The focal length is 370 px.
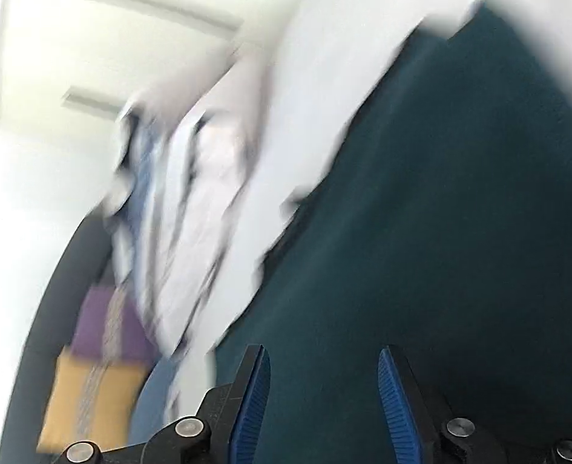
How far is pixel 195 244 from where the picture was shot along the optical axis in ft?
2.19

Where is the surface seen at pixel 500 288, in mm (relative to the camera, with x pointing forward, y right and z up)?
(103, 68, -17)

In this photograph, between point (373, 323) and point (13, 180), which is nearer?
point (373, 323)

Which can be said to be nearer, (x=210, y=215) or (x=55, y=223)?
(x=210, y=215)

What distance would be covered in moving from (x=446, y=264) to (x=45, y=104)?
285.5cm

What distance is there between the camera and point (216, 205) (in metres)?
0.63

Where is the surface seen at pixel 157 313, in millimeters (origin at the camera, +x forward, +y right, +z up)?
(789, -291, -175)

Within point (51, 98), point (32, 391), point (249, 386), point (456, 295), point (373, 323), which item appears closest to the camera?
point (249, 386)

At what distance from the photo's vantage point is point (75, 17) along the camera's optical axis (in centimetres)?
176.7

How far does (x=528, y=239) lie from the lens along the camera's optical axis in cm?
9.8

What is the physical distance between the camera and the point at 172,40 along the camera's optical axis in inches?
77.75

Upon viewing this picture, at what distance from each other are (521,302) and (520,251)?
0.02 meters

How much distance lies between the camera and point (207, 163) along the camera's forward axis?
0.60 meters

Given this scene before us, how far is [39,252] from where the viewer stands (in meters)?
1.77

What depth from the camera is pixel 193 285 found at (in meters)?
0.72

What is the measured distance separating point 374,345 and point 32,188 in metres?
2.52

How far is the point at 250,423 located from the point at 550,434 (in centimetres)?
8.2

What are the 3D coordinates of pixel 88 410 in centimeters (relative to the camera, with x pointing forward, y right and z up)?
(105.8, -70.8, -59.3)

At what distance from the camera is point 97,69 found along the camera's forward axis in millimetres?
2052

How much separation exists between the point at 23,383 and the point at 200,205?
1.22 meters

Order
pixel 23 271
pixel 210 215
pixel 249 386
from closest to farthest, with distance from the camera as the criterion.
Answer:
pixel 249 386 → pixel 210 215 → pixel 23 271

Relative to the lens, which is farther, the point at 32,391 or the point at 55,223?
the point at 55,223

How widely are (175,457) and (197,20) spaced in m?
2.31
